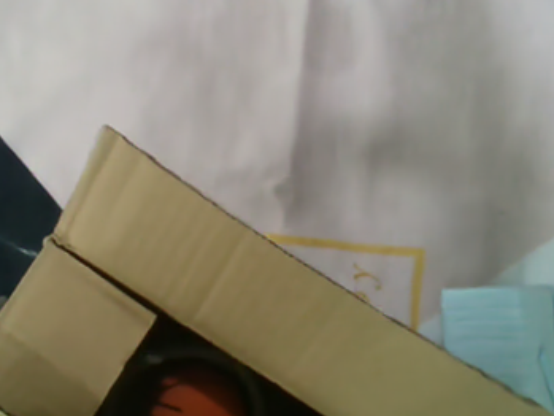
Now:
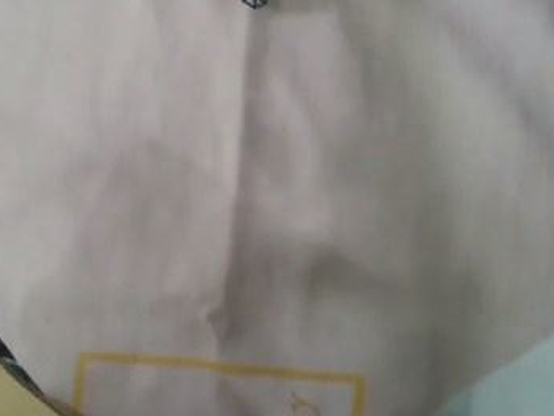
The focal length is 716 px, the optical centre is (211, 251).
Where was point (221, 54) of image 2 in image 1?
out of view
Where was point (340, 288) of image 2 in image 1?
[401, 163]
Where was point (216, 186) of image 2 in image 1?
[282, 65]
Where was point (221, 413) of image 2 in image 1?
hidden
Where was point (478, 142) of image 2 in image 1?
[532, 27]
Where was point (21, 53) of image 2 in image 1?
out of view
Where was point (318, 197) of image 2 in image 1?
[380, 77]
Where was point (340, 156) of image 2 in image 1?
[402, 38]
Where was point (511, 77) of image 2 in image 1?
out of view
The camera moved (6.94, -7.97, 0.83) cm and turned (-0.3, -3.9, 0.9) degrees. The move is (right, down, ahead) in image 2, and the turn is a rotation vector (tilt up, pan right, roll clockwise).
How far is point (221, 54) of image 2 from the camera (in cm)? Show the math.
Match in image 1: out of view, so can't triangulate
Depth by eye: about 43.6 cm
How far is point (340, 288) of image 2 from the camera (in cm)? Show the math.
Match in image 1: (401, 163)
Lens distortion: small
With the camera's turn undone = (401, 163) rotated by (0.3, 3.9, -0.9) degrees = (453, 154)
Shift in y = 154 - 288 = -134 px
Pixels from centre = 154 - 251 = -97 px
Depth = (focal length * move down - pixels from centre * move ahead) / shift = (716 * (-7.97) - (-97) * 0.83) / (-134) = (-5706.52 - (-80.51)) / (-134) = -5626.01 / (-134) = 42.0 cm
